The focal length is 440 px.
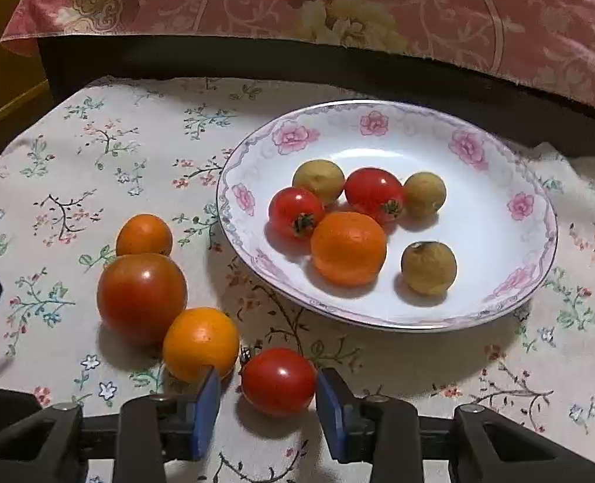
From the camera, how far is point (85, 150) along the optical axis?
0.306m

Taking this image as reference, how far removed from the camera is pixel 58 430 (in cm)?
7.7

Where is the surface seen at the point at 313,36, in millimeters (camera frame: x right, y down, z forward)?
(15, -163, 320)

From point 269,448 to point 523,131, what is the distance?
0.958 feet

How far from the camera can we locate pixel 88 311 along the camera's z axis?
0.679 ft

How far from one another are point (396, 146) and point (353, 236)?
117 millimetres

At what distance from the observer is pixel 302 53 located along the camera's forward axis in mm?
340

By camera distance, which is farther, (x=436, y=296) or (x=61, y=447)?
(x=436, y=296)

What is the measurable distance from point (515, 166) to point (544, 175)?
0.047 meters

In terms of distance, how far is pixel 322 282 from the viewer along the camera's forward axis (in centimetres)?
21.0

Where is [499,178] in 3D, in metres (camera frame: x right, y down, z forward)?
(0.126, -0.041, 0.250)

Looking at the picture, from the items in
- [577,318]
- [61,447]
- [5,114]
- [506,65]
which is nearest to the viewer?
[61,447]

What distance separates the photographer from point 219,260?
0.232 metres

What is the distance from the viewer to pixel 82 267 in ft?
0.753

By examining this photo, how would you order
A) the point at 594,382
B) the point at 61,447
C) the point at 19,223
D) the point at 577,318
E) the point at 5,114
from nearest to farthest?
the point at 61,447 → the point at 594,382 → the point at 577,318 → the point at 19,223 → the point at 5,114

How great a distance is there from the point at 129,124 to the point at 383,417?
32.7 centimetres

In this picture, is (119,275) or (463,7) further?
(463,7)

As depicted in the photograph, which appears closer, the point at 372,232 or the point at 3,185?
the point at 372,232

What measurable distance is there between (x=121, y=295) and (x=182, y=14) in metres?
0.289

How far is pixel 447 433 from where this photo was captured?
92 millimetres

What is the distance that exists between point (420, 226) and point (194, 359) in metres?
0.146

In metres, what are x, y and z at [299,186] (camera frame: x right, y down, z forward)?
(0.001, -0.030, 0.240)

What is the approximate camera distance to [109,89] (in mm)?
381
